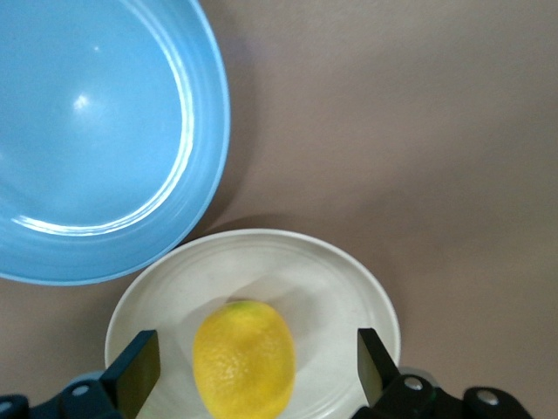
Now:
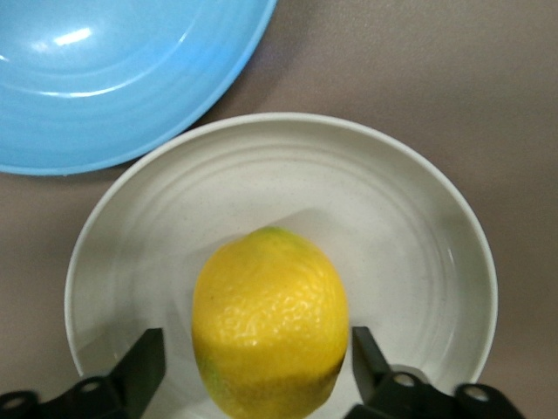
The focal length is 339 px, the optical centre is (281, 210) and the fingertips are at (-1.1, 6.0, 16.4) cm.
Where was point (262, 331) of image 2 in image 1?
[236, 375]
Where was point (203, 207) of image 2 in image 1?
[192, 282]
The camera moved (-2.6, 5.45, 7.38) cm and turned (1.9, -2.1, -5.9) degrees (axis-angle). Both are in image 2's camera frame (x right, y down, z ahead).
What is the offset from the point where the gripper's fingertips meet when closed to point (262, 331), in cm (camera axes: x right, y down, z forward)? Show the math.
In image 1: (236, 375)
Lens distortion: small
Without the rotation = (236, 375) rotated by (-1.9, 2.1, 5.9) degrees = (230, 383)
Disparity in y = 383 - 331 = 52 px
Pixels from centre = 383 - 210 = 173 px
Depth = (focal length · move down - pixels from centre · move ahead) / disparity = (339 · 5.45 - 173 · 7.38) / 52 = (1847.55 - 1276.74) / 52 = 570.81 / 52 = 11.0 cm
Right of the camera = (x - centre x) · depth / focal length = (262 - 281) · 11.0 / 339 = -0.6 cm
Down from the camera = (y - centre y) · depth / focal length = (331 - 210) · 11.0 / 339 = 3.9 cm
From the fingertips = (right, down, depth) - fingertips = (-0.6, 3.9, 11.0) - (-1.1, 6.0, 16.4) = (0.5, -2.1, -5.4) cm
Between the fingers? no
